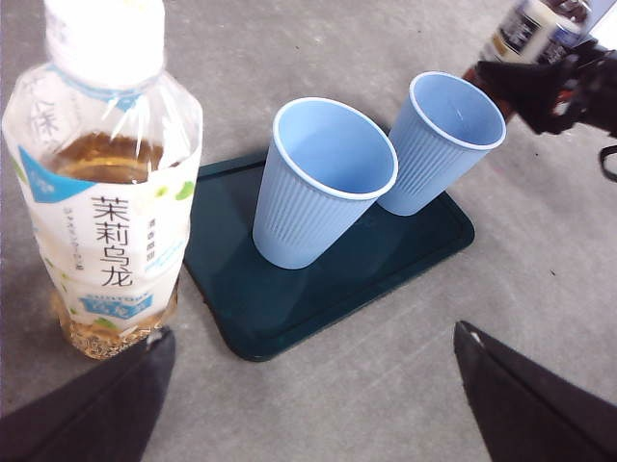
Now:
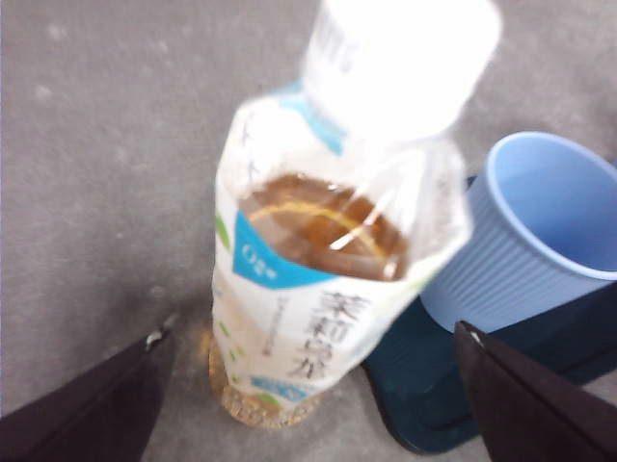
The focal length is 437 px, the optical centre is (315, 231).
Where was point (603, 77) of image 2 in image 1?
[411, 55]
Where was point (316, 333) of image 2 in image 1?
[107, 239]
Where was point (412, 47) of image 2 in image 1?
[100, 29]
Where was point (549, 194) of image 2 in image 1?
[337, 147]
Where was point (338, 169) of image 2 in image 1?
[83, 110]
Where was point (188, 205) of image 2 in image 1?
hidden
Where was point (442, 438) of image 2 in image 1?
[272, 345]
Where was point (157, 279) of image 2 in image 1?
[1, 251]
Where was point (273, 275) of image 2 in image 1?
[52, 189]
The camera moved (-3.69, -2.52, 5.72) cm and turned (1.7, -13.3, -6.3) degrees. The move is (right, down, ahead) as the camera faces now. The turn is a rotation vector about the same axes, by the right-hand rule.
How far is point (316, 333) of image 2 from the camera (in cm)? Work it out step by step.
Same point in image 1: (107, 239)
Lens distortion: small
With the camera's turn undone = (107, 239) rotated by (-1.7, 13.3, 6.3) degrees = (220, 235)
Shift in y = 235 - 333 = -98 px
Pixels from centre = 235 - 231 = 4 px
Depth = (focal length * move down - pixels from centre * move ahead) / shift = (437 * (-2.52) - 4 * 5.72) / (-98) = (-1101.24 - 22.88) / (-98) = -1124.12 / (-98) = 11.5 cm
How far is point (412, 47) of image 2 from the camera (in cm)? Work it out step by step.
Same point in image 1: (100, 29)
Lens distortion: small
With the camera's turn undone = (100, 29) rotated by (-1.7, 13.3, 6.3) degrees = (237, 44)
Shift in x = 237 - 412 = -175 px
Pixels from centre = 237 - 315 = -78 px
Depth = (focal length * move right - pixels from centre * move ahead) / shift = (437 * (-3.69) - (-78) * 5.72) / (-175) = (-1612.53 - (-446.16)) / (-175) = -1166.37 / (-175) = 6.7 cm
